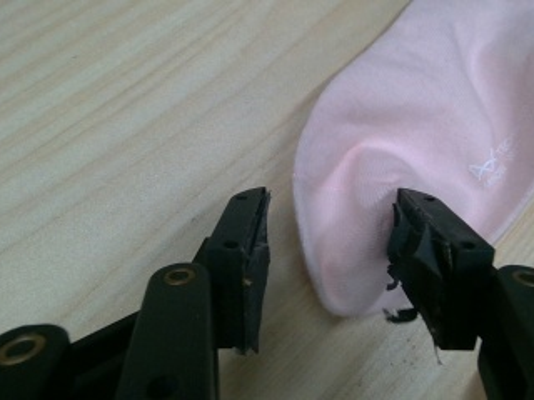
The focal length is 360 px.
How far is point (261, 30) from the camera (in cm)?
13.3
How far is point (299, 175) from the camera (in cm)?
9.9
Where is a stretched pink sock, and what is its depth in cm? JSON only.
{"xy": [441, 115], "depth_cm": 11.1}
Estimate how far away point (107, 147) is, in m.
0.115
